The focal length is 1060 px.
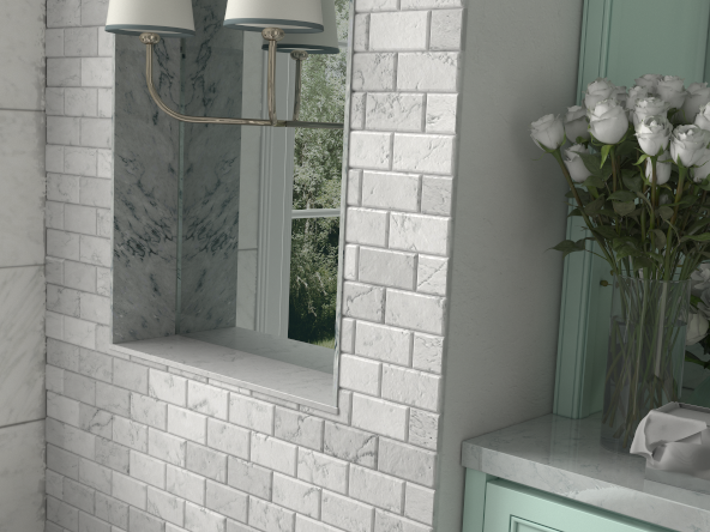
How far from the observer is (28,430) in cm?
259

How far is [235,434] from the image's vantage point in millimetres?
2146

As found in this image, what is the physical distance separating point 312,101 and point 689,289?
2.80 ft

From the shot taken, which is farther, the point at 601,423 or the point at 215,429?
the point at 215,429

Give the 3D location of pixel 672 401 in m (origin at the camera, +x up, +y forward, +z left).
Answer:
(-0.22, 1.74, -0.52)

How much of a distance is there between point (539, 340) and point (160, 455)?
0.88m

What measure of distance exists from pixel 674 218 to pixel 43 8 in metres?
1.56

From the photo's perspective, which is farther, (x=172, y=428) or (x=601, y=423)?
(x=172, y=428)

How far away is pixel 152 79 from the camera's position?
2.20 m

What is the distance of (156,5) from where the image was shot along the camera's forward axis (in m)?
2.10

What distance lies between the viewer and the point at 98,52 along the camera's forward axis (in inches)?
93.2

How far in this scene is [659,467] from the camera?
167cm

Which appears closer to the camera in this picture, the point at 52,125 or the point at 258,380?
the point at 258,380

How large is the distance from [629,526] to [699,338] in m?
0.44

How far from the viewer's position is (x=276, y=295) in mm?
2304

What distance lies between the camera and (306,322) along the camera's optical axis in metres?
2.25

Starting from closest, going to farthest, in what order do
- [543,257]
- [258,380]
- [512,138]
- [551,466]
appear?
1. [551,466]
2. [512,138]
3. [543,257]
4. [258,380]

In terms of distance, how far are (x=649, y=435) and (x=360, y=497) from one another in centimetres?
55

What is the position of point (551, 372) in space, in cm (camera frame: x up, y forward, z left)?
(-21, 205, -38)

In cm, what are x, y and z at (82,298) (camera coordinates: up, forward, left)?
(-8, 248, 64)

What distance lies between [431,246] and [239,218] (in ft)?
2.32

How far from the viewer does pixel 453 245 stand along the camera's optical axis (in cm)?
176

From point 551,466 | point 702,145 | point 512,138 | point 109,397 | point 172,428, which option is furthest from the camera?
point 109,397
